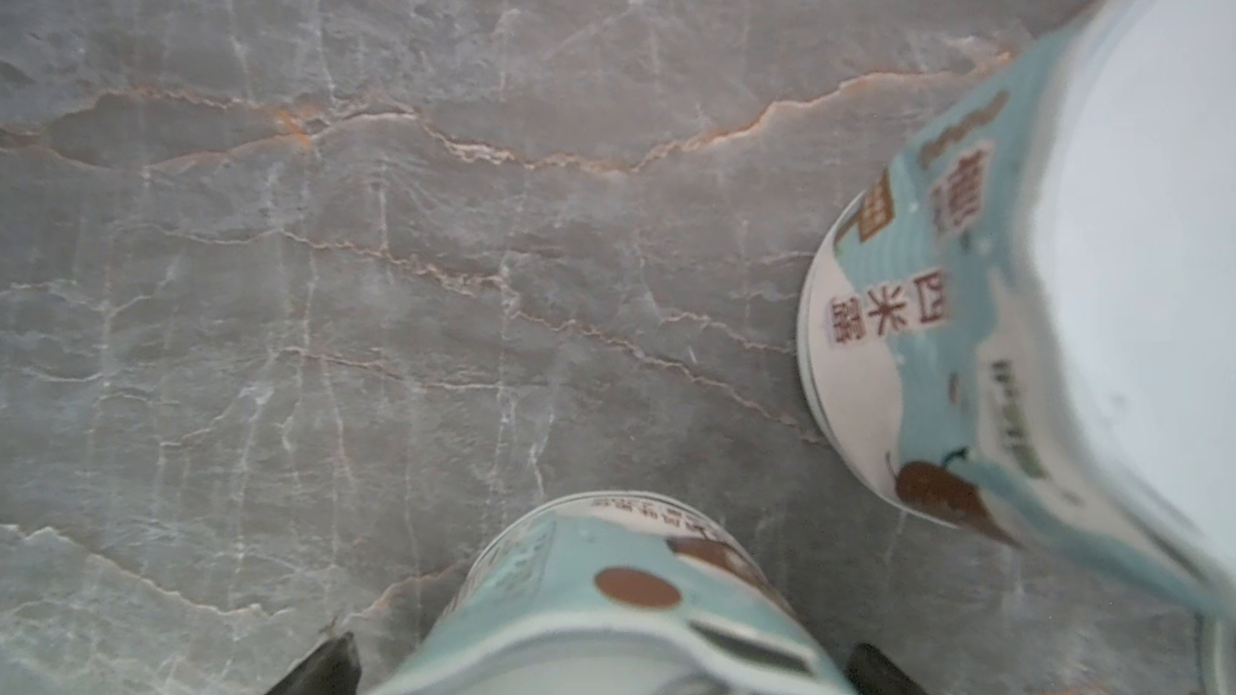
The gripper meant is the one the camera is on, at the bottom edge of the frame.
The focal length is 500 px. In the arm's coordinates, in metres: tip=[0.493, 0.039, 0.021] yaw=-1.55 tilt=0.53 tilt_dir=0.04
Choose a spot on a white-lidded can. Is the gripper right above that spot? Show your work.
White-lidded can: pixel (619, 690)
Going straight down, the gripper lands at: (594, 636)
Offset right in the image ≈ 0.003 m
Offset up in the image ≈ 0.021 m, after correcting for the viewing angle (in raw pixels, the point is below the landing spot)
Image right, in the arm's axes = (cos(yaw), sin(yaw)) = (cos(-1.55), sin(-1.55)) = (0.021, -1.000)
Image up, in the arm's axes = (-sin(yaw), cos(yaw)) = (1.000, 0.021)
Move = offset right × image right + offset up × image up = 0.003 × (0.021, -1.000) + 0.021 × (1.000, 0.021) = (0.021, -0.003) m
Goal = tip + move = (0.493, 0.039) + (0.021, -0.003) = (0.514, 0.036) m
Length of the move = √(0.021² + (-0.003)²) = 0.021 m
Lined up (within 0.02 m)? 0.021 ≥ 0.02, so no
